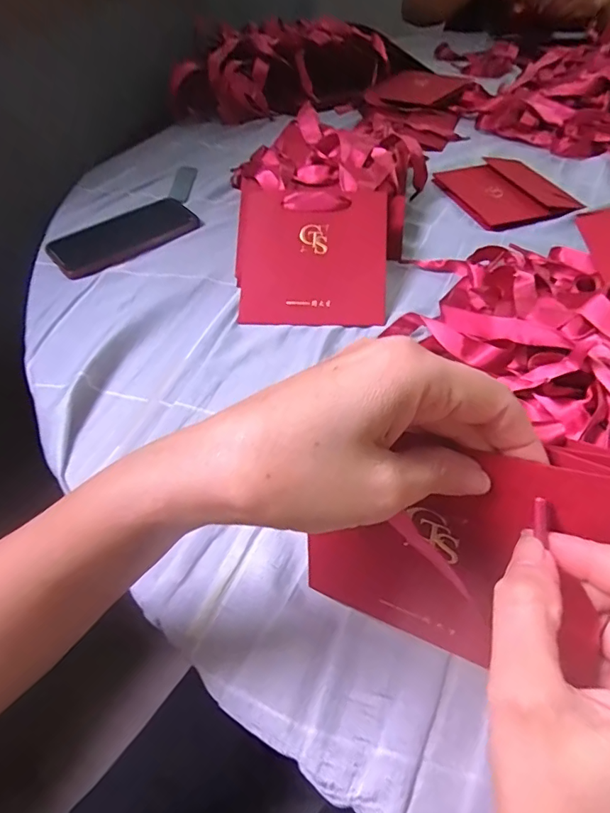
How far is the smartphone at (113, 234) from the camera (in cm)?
53.2
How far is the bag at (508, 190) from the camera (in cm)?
56.4
